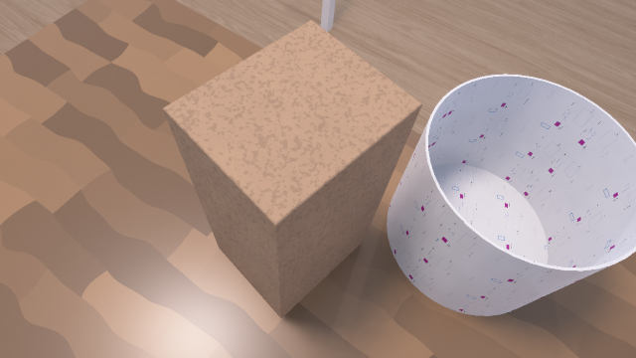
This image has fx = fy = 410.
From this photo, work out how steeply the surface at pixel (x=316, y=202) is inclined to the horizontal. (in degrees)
90

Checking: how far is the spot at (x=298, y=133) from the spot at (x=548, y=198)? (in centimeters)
36.0

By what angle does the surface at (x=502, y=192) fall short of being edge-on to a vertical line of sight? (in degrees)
90

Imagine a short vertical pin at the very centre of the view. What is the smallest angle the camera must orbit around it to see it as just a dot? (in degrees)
30

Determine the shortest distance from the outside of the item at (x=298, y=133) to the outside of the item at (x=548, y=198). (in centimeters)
2.9

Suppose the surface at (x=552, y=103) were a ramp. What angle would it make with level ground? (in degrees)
90

